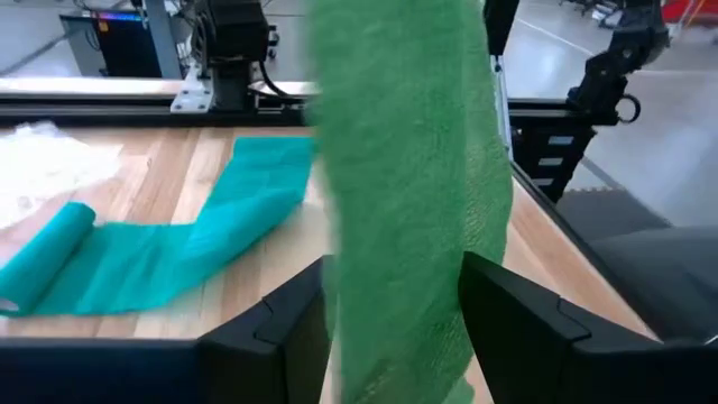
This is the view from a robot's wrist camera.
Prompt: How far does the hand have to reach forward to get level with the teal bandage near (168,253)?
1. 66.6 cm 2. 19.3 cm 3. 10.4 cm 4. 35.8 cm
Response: 2

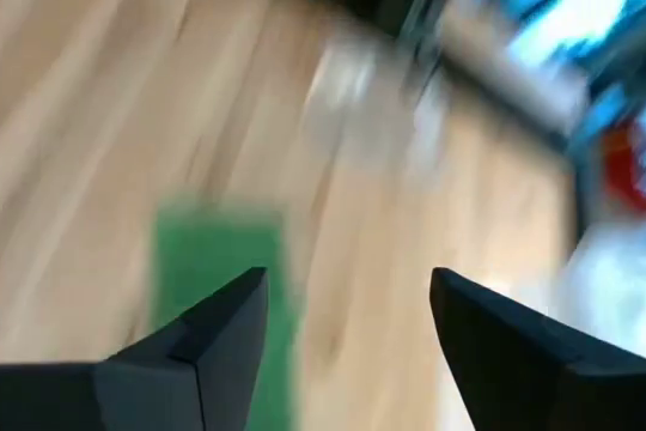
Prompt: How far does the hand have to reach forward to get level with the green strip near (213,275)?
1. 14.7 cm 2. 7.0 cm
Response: 1

